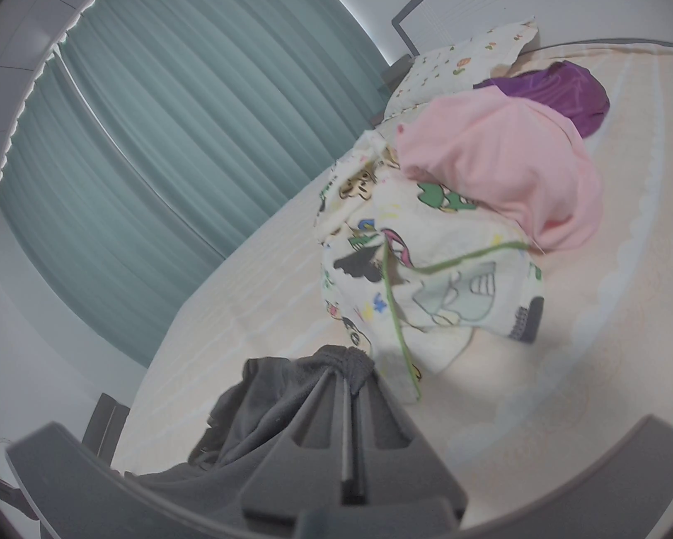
Could you work out the distance between the point at (487, 331) and the point at (216, 145) in inches?
I get 58.9 inches.

By how much does the camera's distance to the point at (170, 406) exceed its distance to the point at (495, 130) in inches?
The point at (170, 406) is farther by 9.0 inches.

From this vantage point, how far off is the point at (228, 181) in inches?
About 47.5 inches.

Length of the straight line joining the point at (495, 130) and the point at (349, 160) in inches?
~6.7 inches

What's the depth of the point at (349, 160) in this frame in inches?
It's 9.4 inches away.

How far off is the point at (487, 331) from whoever took this picture in inches?
Its depth is about 4.3 inches.

